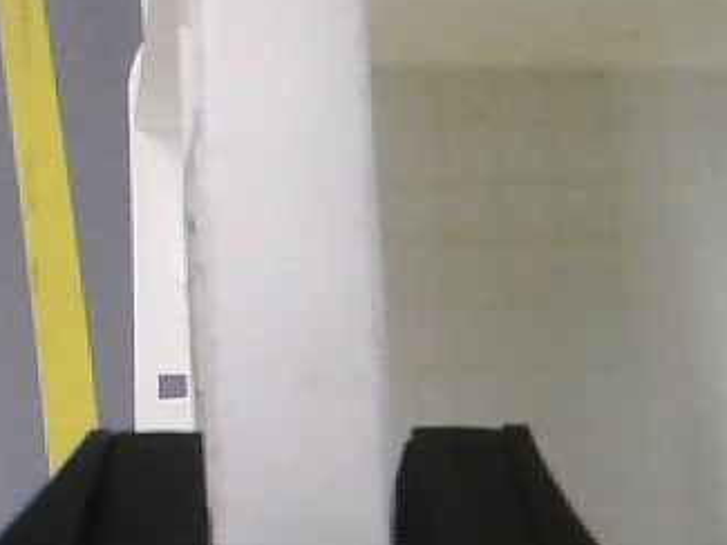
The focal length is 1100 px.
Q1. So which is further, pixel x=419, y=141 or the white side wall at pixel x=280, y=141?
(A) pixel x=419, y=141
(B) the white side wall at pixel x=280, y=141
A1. (A)

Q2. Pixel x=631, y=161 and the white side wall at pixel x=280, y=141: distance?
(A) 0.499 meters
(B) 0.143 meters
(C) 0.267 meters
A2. (C)

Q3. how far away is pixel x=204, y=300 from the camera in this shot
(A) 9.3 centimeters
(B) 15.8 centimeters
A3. (A)

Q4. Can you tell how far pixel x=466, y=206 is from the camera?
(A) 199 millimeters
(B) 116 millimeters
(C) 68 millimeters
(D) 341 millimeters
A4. (D)

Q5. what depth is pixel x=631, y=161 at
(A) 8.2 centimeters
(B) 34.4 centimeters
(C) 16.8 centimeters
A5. (B)

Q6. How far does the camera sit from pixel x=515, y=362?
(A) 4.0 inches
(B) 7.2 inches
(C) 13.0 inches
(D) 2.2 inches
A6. (C)

